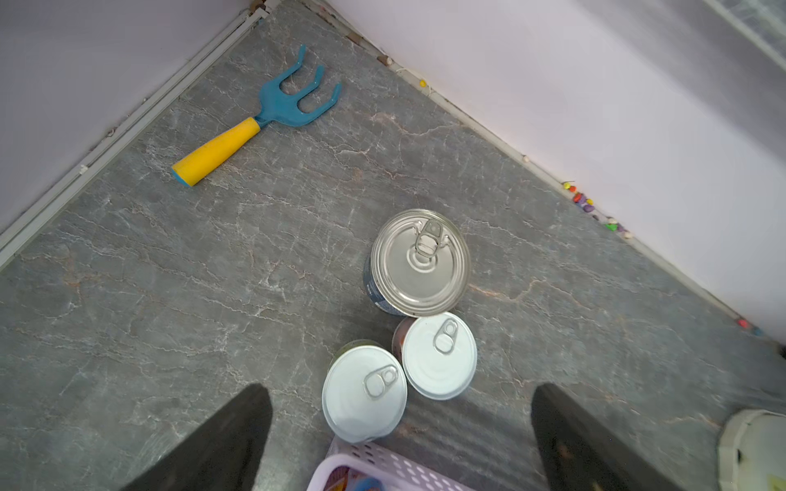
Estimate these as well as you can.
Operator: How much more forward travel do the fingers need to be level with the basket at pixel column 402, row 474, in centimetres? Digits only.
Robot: 6.1
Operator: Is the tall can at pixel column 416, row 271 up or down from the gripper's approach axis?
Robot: down
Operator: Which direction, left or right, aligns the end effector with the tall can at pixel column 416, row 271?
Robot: right
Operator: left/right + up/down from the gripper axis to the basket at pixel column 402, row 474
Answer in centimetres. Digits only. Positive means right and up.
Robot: 0.5, -17.8
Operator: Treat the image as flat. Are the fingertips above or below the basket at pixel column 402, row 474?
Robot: Above
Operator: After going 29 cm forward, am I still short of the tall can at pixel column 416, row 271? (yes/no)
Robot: No
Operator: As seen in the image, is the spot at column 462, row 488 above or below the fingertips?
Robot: Below
